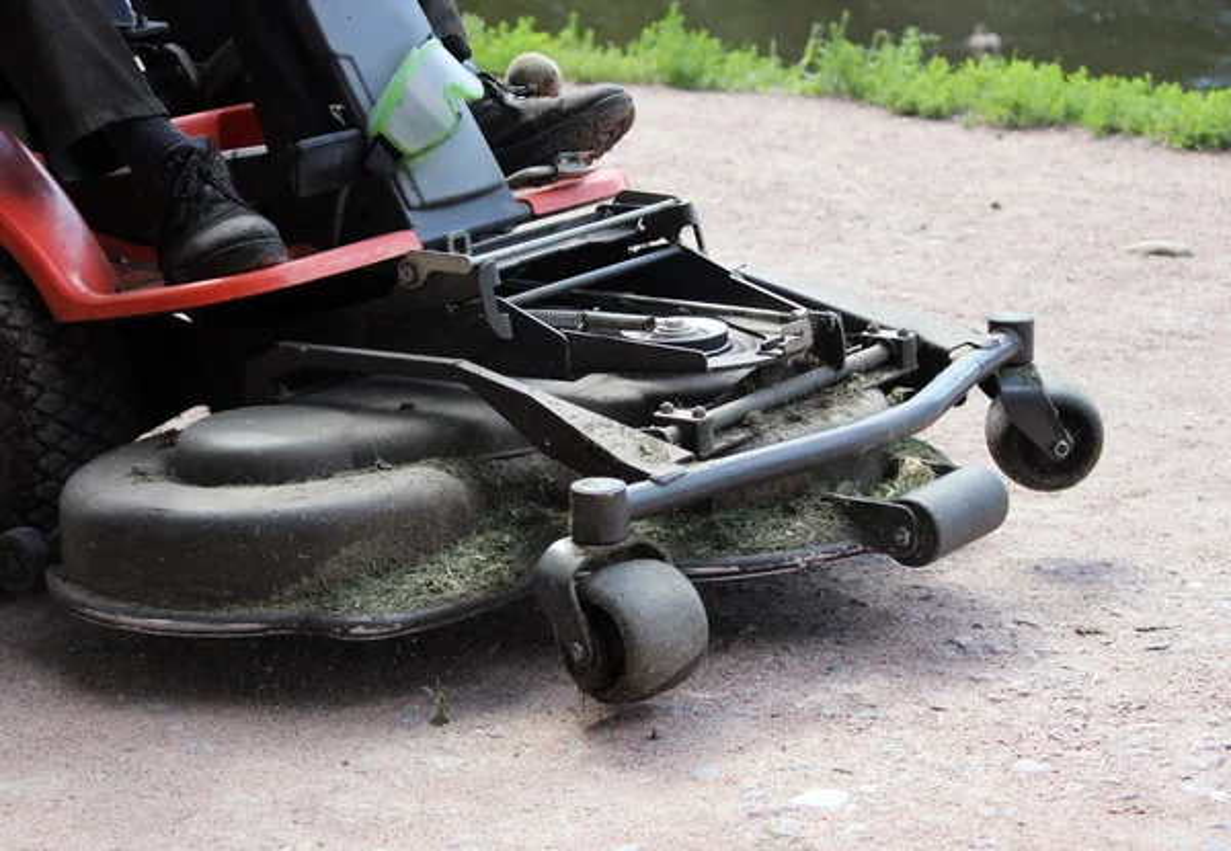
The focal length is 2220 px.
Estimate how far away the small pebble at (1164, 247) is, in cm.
641.8
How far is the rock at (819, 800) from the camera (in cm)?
301.8
